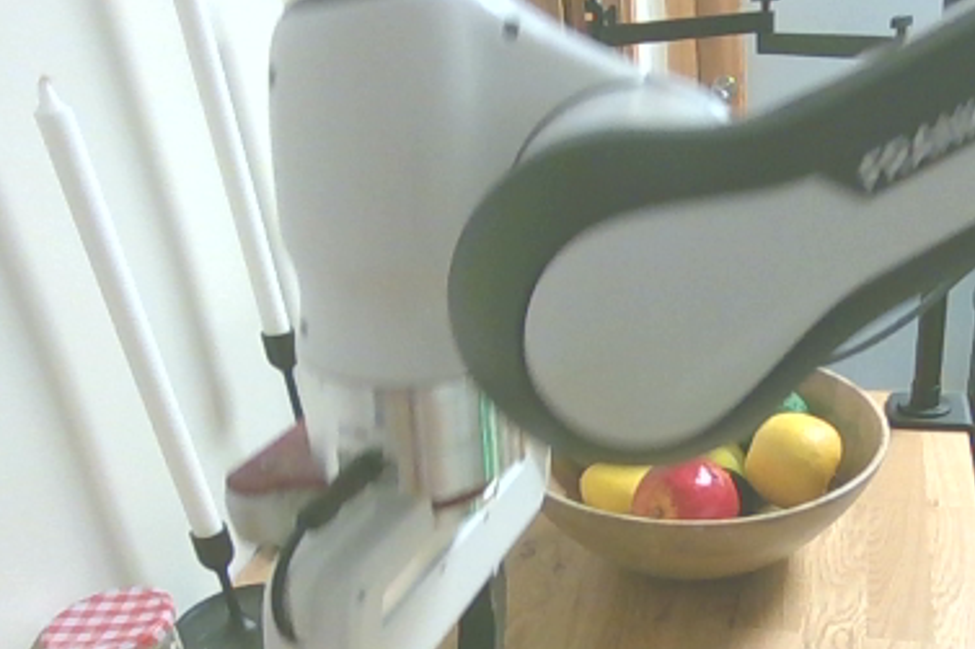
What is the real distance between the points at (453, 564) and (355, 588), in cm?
8.0
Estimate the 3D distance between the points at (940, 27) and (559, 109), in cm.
13.2
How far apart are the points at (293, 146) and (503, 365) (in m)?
0.12
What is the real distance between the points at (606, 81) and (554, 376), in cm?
12.8
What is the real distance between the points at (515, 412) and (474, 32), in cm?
12.8
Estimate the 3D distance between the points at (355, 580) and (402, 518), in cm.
3.6
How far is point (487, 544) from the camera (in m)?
0.46
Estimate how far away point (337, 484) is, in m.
0.36
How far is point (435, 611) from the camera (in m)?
0.42
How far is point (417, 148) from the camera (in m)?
0.33
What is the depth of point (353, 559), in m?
0.35
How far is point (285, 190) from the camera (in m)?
0.34
